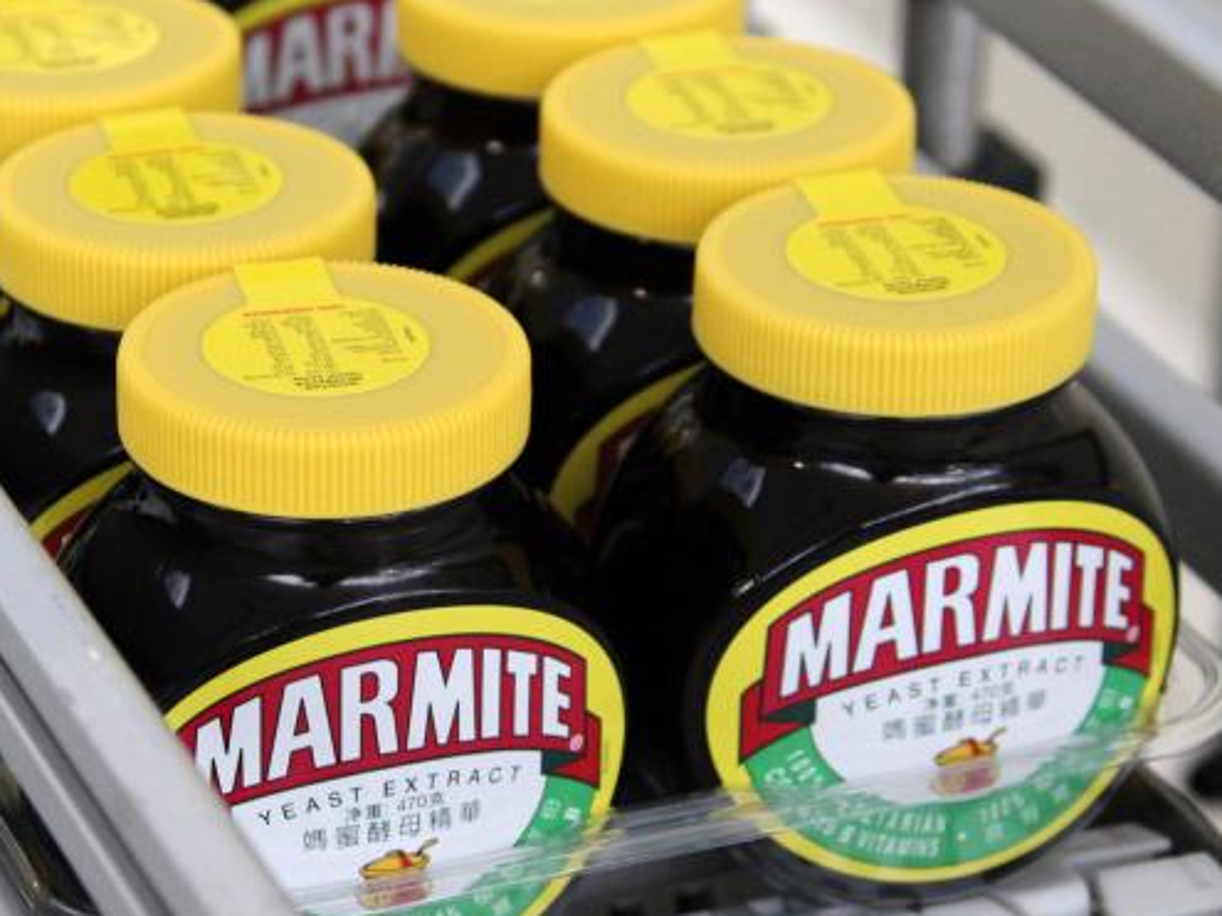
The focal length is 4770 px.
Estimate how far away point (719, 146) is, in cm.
88.1
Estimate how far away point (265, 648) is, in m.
0.783
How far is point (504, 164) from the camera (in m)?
0.940
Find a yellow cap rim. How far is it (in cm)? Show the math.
Pixel: (324, 425)
Opposite edges: (117, 401), (527, 391)
Apparent size = √((527 − 117)² + (401 − 391)²) = 410 px
Actual size ≈ 6.8 cm
Distance = focal length × actual size / apparent size = 4770 × 6.8 / 410 = 79.1 cm
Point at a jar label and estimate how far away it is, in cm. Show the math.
Pixel: (946, 687)
Opposite edges: (729, 786), (1173, 578)
Apparent size = √((1173 − 729)² + (786 − 578)²) = 490 px
Actual size ≈ 8.6 cm
Distance = focal length × actual size / apparent size = 4770 × 8.6 / 490 = 83.7 cm
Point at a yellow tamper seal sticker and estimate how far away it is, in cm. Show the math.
Pixel: (309, 337)
Opposite edges: (211, 324), (428, 351)
Apparent size = √((428 − 211)² + (351 − 324)²) = 219 px
Actual size ≈ 3.7 cm
Distance = focal length × actual size / apparent size = 4770 × 3.7 / 219 = 80.6 cm
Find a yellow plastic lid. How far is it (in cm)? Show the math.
Pixel: (894, 295)
Opposite edges: (697, 285), (1092, 304)
Apparent size = √((1092 − 697)² + (304 − 285)²) = 395 px
Actual size ≈ 6.8 cm
Distance = focal length × actual size / apparent size = 4770 × 6.8 / 395 = 82.1 cm
